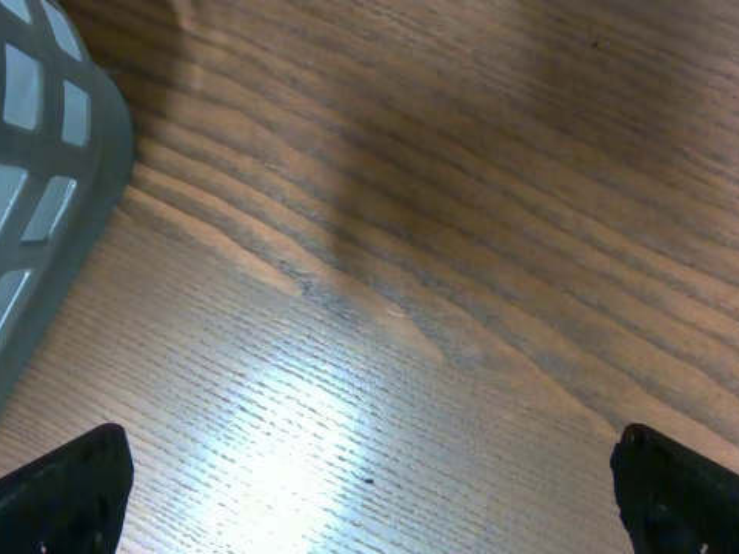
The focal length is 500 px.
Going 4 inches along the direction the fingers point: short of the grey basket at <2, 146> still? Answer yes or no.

no

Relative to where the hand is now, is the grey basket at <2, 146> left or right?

left

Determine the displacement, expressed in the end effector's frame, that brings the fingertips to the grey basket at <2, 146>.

left: 3.5 inches / up: 1.9 inches / forward: 2.0 inches

